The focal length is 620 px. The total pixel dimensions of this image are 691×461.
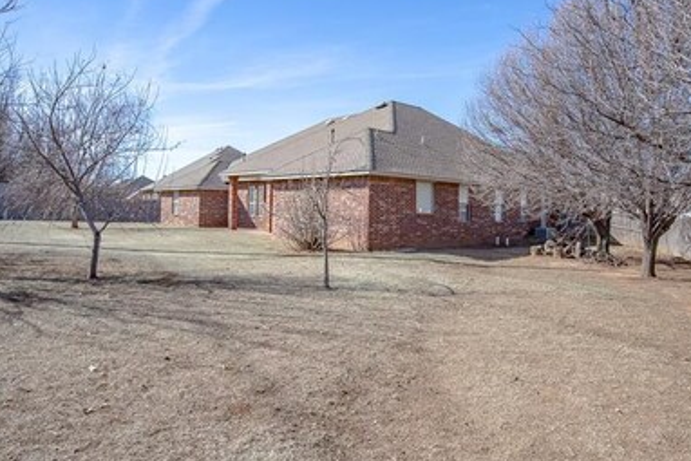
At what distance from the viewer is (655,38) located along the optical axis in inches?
288

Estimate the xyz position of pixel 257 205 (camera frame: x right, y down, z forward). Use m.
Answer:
(-3.83, -1.15, 27.59)

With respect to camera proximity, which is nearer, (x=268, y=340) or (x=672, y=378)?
(x=672, y=378)

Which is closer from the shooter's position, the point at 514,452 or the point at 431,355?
the point at 514,452

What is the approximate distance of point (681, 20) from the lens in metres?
6.85

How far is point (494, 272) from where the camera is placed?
46.5 feet

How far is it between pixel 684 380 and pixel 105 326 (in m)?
6.35

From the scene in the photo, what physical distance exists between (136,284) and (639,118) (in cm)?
885

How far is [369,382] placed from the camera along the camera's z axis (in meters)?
5.68

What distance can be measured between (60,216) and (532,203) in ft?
87.8

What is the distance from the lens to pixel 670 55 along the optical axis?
246 inches

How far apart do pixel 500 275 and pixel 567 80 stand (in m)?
4.36

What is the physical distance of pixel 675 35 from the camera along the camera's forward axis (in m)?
7.06

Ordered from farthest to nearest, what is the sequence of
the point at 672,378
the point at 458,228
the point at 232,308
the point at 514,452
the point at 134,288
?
the point at 458,228, the point at 134,288, the point at 232,308, the point at 672,378, the point at 514,452

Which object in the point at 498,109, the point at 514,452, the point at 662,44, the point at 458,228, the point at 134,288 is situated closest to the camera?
the point at 514,452

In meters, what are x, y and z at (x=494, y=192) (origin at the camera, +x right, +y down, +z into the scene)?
(4.81, -1.24, 19.85)

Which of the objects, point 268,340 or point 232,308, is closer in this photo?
point 268,340

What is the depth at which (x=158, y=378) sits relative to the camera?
5630 millimetres

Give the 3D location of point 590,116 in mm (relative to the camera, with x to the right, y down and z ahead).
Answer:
(4444, -2068, 11043)

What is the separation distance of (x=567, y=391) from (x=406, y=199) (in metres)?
14.1

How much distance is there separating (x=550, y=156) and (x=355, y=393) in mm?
10020

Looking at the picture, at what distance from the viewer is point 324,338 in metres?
7.21

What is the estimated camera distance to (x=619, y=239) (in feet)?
76.6
